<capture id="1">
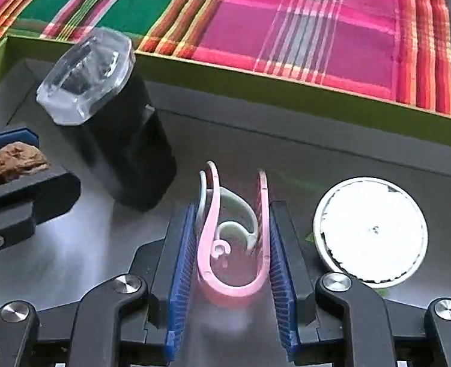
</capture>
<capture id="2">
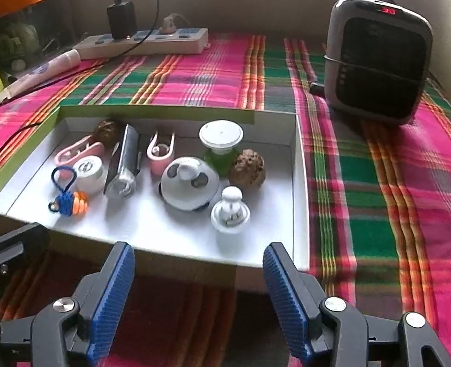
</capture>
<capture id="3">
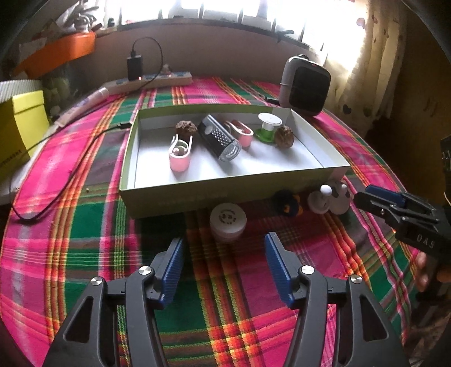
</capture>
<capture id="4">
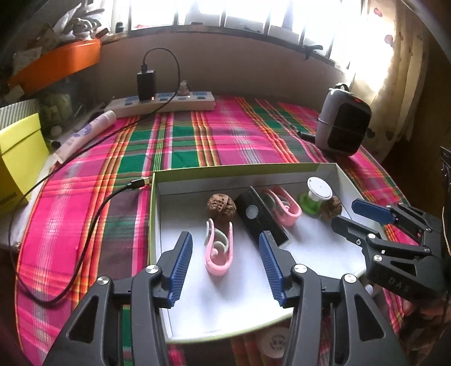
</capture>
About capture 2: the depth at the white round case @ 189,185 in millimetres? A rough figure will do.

Approximately 204mm.

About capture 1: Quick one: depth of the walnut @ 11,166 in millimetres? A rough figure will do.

It's 119mm away.

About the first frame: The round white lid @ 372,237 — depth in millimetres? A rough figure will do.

Around 96mm.

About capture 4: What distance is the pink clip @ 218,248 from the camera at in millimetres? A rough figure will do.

Roughly 140mm from the viewpoint.

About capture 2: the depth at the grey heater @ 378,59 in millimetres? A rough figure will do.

Its depth is about 246mm.

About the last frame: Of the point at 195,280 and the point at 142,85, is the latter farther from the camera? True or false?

true

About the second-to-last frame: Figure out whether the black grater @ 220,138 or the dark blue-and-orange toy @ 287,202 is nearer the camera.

That's the dark blue-and-orange toy.

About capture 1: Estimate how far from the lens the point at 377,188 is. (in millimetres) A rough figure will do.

102mm from the camera.

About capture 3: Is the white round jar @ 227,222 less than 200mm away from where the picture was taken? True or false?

true

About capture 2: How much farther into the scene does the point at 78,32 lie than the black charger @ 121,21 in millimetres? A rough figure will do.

The point at 78,32 is 150mm farther back.

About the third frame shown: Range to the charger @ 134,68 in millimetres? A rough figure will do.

It's 318mm away.

